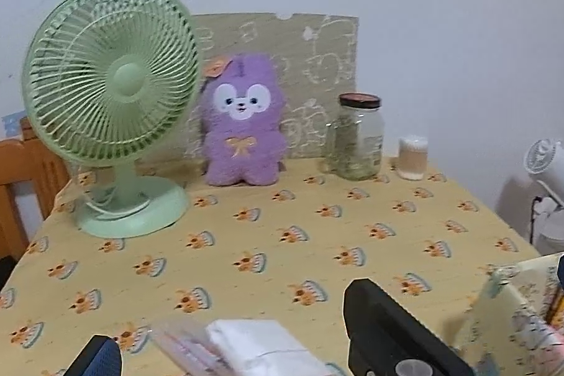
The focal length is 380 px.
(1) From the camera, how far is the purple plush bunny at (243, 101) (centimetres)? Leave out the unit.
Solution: 58
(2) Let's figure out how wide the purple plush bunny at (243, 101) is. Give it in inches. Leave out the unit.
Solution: 5
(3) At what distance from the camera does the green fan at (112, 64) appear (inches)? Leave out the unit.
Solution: 14
